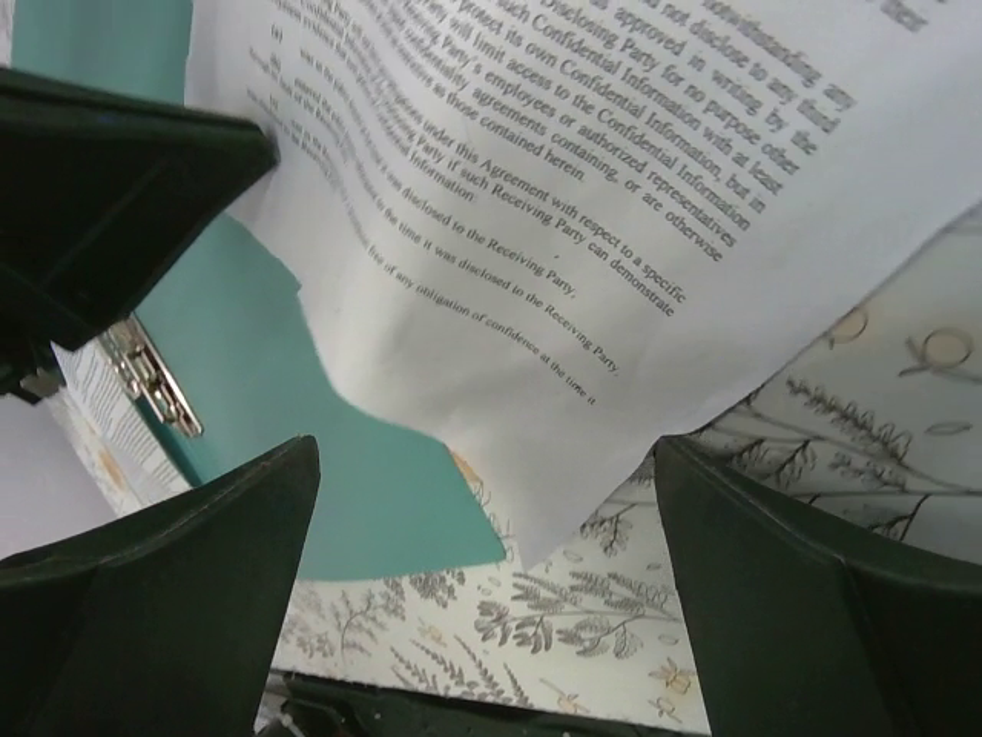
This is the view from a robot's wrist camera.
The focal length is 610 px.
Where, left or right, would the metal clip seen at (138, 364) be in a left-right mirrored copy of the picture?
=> right
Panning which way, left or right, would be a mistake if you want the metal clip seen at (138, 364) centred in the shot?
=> right
